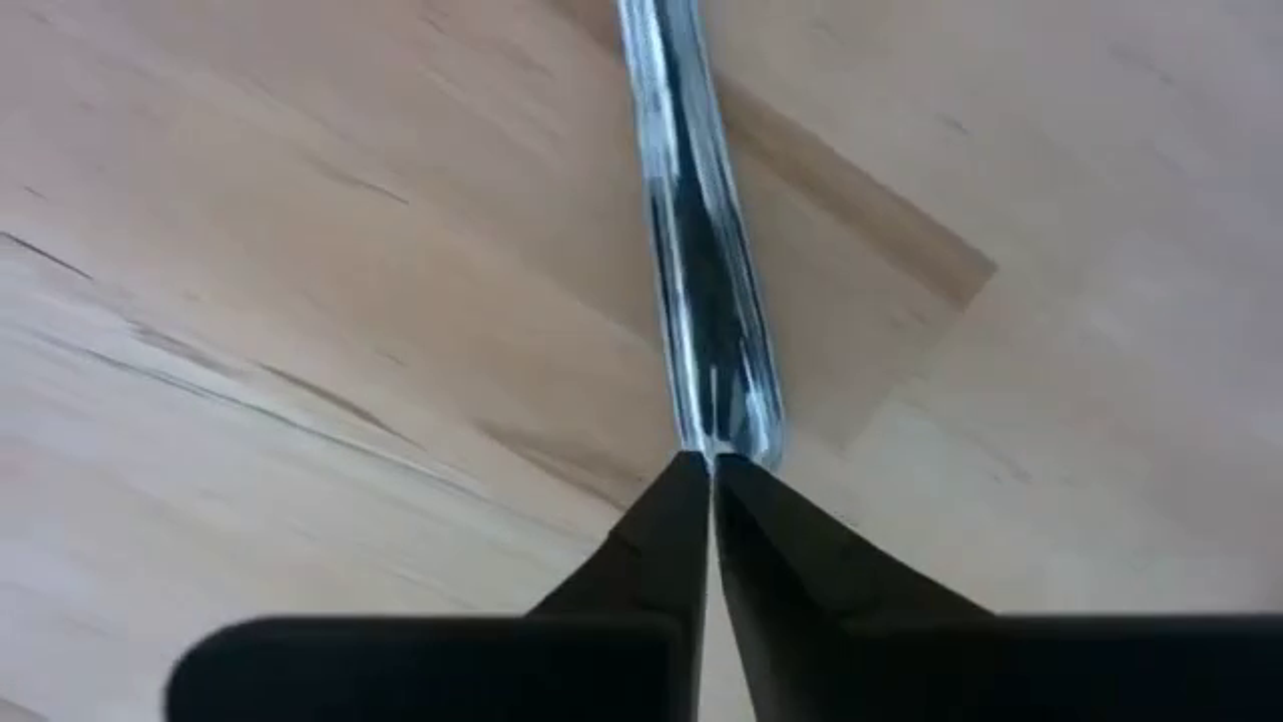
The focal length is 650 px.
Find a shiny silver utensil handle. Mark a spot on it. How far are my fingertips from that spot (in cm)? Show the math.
Where the fingertips would meet: pixel (709, 479), depth ≈ 10.9 cm
Shiny silver utensil handle: pixel (698, 261), depth ≈ 11.3 cm
Ahead = object depth − fingertip depth = 11.3 − 10.9 = 0.4 cm
Right of the fingertips ≈ -0.1 cm
Down from the fingertips ≈ -3.7 cm
Straight-line distance = √(ahead² + right² + down²) = √(0.4² + (-0.1)² + (-3.7)²) = 3.7 cm
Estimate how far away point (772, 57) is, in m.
0.101
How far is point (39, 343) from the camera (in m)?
0.126
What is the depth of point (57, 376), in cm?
12.9
